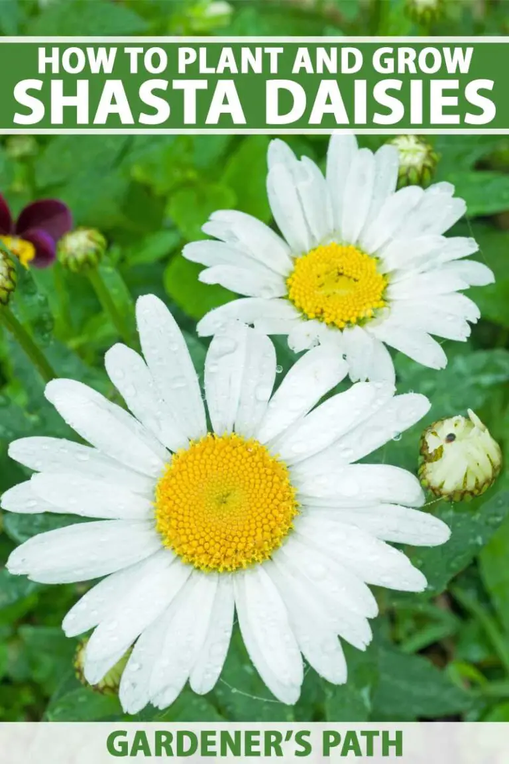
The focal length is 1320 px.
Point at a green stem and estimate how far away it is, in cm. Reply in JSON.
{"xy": [109, 304], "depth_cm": 29.6}
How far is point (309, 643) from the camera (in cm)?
23.4
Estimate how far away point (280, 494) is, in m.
0.248
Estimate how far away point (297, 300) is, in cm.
26.9
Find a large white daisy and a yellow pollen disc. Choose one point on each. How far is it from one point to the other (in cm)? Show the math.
Large white daisy: pixel (346, 260), depth ≈ 27.6 cm
Yellow pollen disc: pixel (225, 503), depth ≈ 24.6 cm
Gap in the image plane ≈ 5.4 cm
Depth gap = 27.6 − 24.6 = 3.0 cm
Total distance = √(gap in the image plane² + depth gap²) = √(5.4² + 3.0²) = 6.2 cm
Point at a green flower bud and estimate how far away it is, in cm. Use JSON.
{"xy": [458, 457], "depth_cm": 24.0}
